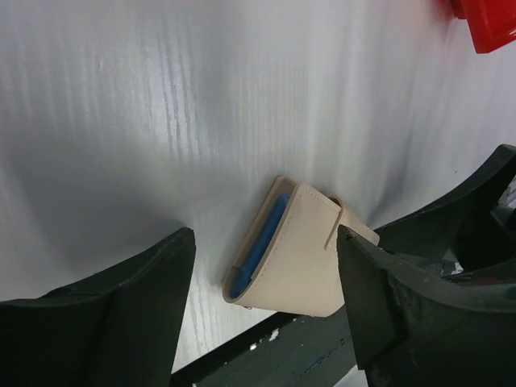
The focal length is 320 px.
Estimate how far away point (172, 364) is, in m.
0.113
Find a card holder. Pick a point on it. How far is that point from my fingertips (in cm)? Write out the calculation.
Where the fingertips would meet: pixel (264, 234), depth ≈ 14.9 cm
Card holder: pixel (294, 278), depth ≈ 18.7 cm
Forward = object depth - fingertip depth = 18.7 - 14.9 = 3.8 cm
Right of the fingertips ≈ 1.8 cm
Down from the fingertips ≈ 3.1 cm
Total distance = sqrt(forward^2 + right^2 + down^2) = sqrt(3.8^2 + 1.8^2 + 3.1^2) = 5.2 cm
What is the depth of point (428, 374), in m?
0.068
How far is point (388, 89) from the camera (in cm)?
22.1
